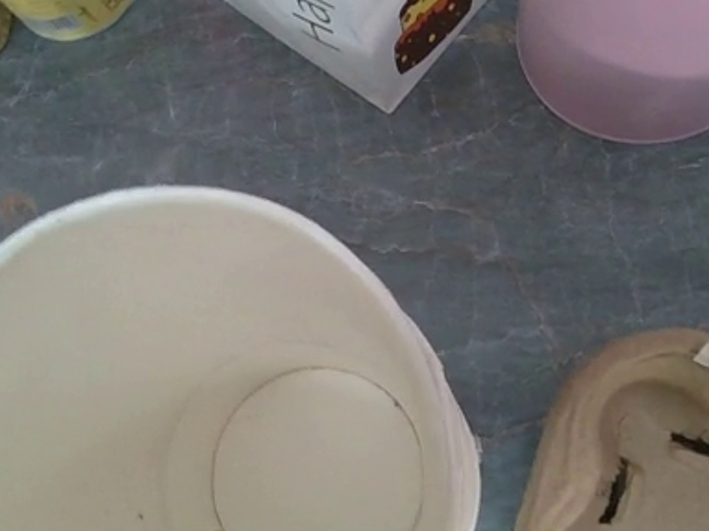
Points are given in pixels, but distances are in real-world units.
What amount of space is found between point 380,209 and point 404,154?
0.03 m

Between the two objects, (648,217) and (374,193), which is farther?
(374,193)

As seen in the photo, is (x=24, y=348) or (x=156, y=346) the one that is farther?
(x=156, y=346)

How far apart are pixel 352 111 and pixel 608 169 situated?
114 mm

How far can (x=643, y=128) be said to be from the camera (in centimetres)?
28.7

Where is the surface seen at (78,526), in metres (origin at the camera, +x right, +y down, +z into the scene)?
(-0.058, 0.054, 0.150)

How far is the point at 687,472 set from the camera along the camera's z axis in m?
0.24

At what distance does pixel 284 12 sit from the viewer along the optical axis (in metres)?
0.29

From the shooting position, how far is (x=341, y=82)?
0.33 metres

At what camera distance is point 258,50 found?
0.35 meters

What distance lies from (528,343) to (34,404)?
197 mm

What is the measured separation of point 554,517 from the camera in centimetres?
20.5

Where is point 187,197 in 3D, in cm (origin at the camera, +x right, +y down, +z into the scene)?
(-2.7, -1.1, 11.7)

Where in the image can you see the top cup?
[317, 478]

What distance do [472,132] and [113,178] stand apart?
0.549 feet

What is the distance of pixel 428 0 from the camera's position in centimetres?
29.0

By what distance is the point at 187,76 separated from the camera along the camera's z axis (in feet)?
1.15

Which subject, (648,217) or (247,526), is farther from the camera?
(648,217)
